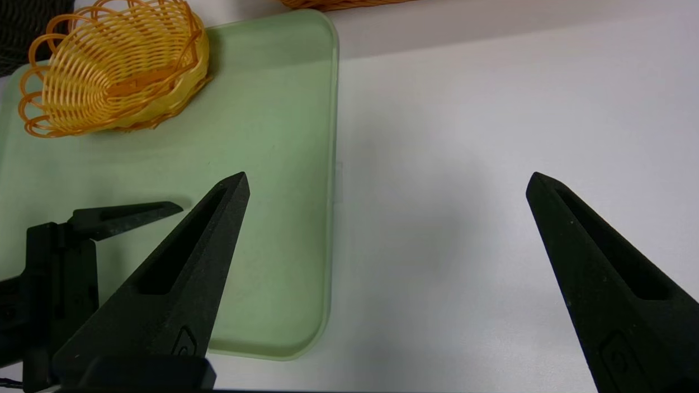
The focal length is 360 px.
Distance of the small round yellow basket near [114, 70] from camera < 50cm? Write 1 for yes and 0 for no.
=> 1
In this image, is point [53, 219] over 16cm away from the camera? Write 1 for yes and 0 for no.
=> 1
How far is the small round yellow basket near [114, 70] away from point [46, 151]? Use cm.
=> 12.0cm
